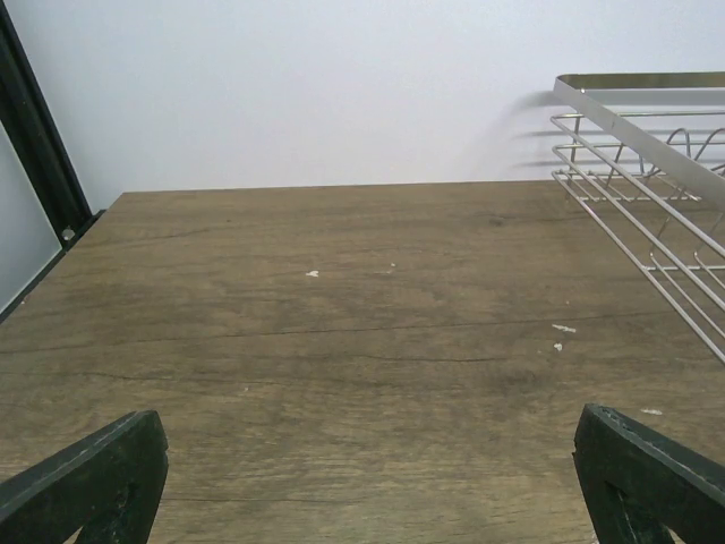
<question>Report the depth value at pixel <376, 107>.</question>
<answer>43.2 centimeters</answer>
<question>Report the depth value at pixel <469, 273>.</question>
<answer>34.4 centimeters</answer>
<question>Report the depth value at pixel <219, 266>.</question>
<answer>35.5 centimeters</answer>
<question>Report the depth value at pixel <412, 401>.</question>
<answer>24.5 centimeters</answer>
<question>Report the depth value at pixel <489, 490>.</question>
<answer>20.3 centimeters</answer>
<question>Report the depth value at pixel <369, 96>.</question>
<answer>42.6 centimeters</answer>
